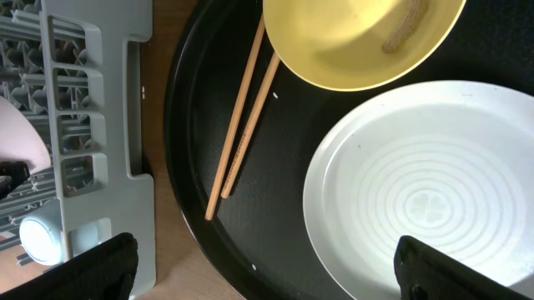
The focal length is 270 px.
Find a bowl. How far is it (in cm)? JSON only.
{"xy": [329, 33], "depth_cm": 21.5}
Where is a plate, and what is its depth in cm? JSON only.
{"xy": [420, 174], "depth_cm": 20.5}
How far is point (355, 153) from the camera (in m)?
0.222
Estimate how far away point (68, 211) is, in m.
0.249
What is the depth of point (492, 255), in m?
0.192
